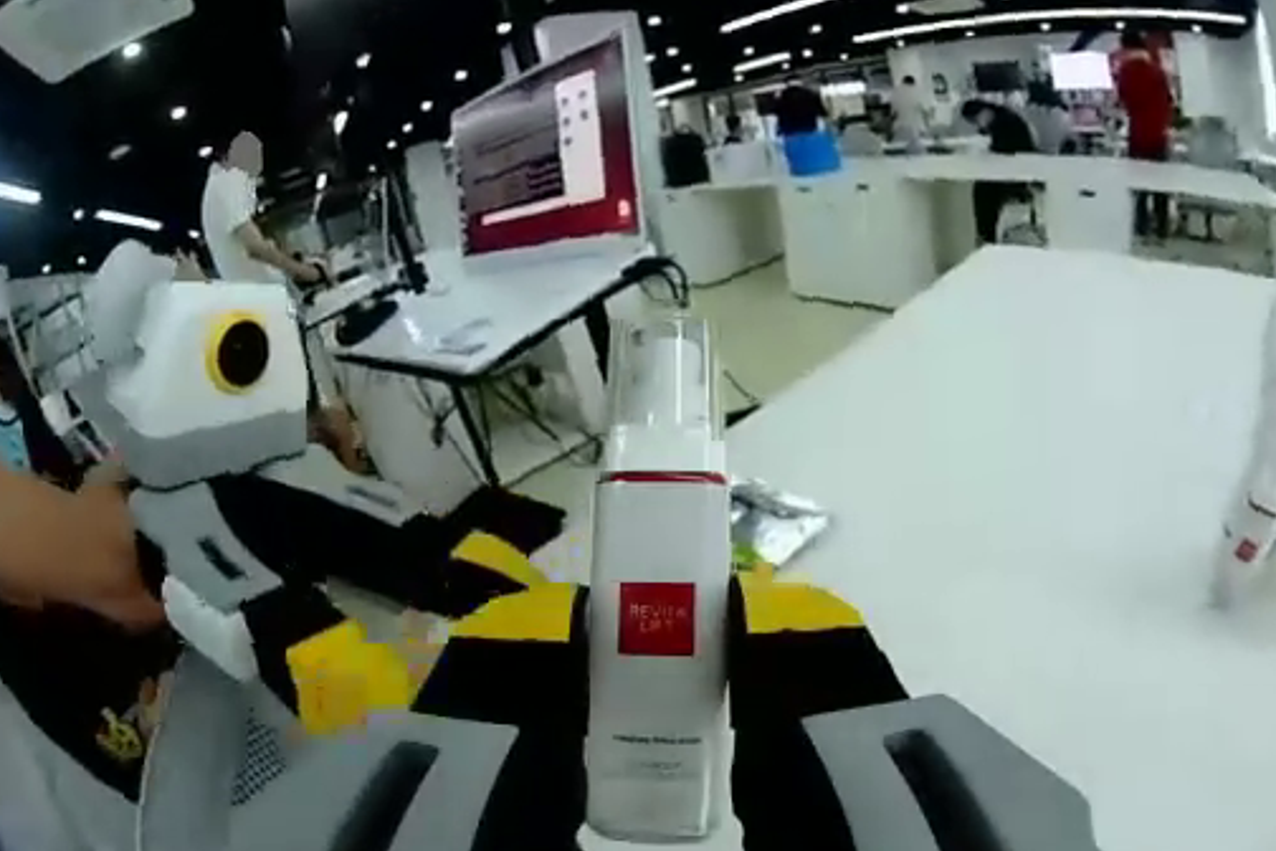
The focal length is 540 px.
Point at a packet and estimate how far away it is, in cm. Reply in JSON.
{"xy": [773, 512], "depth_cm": 40.8}
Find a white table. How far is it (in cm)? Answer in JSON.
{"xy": [1034, 512], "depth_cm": 31.7}
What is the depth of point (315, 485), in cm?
15.1
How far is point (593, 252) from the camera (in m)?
0.577
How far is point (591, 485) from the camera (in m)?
1.837
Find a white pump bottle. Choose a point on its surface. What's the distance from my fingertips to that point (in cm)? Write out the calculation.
Where the fingertips would meet: at (699, 568), depth ≈ 12.8 cm
White pump bottle: at (659, 512), depth ≈ 10.5 cm
Forward = object depth - fingertip depth = 10.5 - 12.8 = -2.3 cm
Right of the fingertips ≈ -1.0 cm
Down from the fingertips ≈ -2.3 cm
Distance = √(forward² + right² + down²) = √((-2.3)² + (-1.0)² + (-2.3)²) = 3.4 cm
